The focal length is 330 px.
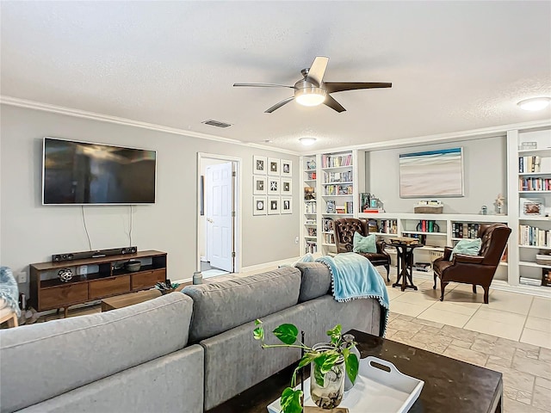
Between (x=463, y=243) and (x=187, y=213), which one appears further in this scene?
(x=187, y=213)

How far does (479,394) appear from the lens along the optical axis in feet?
3.95

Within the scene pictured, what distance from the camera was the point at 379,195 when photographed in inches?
249

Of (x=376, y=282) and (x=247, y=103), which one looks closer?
(x=376, y=282)

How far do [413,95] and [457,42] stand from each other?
1101 mm

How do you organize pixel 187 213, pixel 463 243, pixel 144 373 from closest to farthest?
1. pixel 144 373
2. pixel 463 243
3. pixel 187 213

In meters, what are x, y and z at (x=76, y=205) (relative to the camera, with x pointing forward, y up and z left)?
(3.94, 0.02, 2.41)

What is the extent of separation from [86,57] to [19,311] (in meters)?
2.32

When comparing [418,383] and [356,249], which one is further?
[356,249]

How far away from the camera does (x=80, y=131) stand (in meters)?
3.99

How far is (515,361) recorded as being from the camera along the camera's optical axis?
261 centimetres

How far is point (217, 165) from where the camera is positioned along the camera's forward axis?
20.4ft

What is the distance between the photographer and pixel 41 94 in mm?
3312

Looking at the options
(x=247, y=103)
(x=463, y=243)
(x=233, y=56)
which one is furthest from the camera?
(x=463, y=243)

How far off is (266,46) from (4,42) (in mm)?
1798

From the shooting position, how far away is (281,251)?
6676 millimetres

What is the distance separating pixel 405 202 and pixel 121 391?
5737 mm

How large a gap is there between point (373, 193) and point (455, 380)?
537 cm

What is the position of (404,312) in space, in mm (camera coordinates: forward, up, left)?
(3775, -1233, -1493)

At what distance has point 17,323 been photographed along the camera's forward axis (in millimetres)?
3105

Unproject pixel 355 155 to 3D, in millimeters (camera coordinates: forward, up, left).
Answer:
(6281, 989, -1537)

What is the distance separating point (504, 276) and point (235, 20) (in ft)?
17.2

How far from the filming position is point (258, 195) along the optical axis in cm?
619
